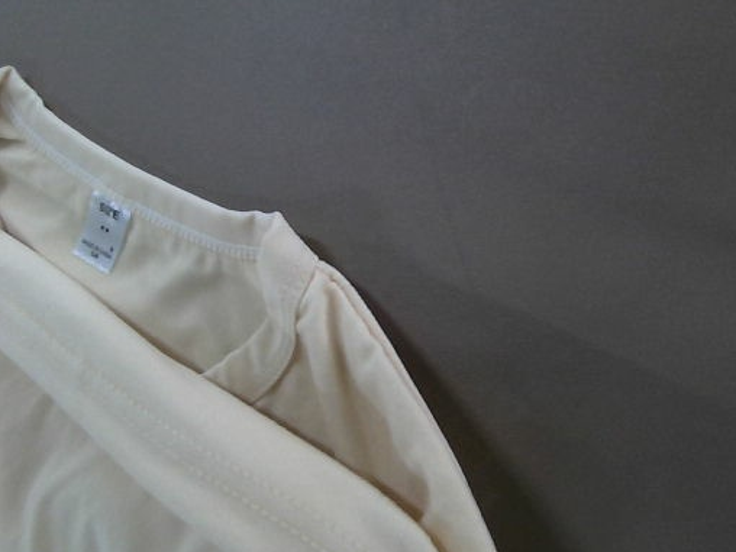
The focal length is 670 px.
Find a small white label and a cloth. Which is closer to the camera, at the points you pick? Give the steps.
Small white label: pixel (99, 247), depth ≈ 25.4 cm
Cloth: pixel (205, 465), depth ≈ 20.3 cm
Depths: 20.3 < 25.4
Answer: cloth
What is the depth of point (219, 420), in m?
0.206
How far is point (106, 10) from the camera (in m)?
0.253
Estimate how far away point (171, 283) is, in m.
0.241
